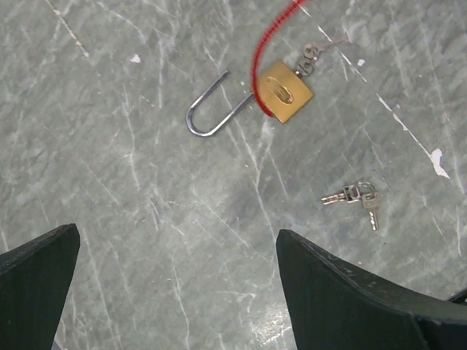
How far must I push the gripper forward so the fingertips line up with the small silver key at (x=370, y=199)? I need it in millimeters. ~152 mm
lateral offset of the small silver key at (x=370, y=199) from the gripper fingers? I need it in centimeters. right 19.8 cm
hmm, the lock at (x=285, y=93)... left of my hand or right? right
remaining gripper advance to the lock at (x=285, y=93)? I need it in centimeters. ~24.1 cm
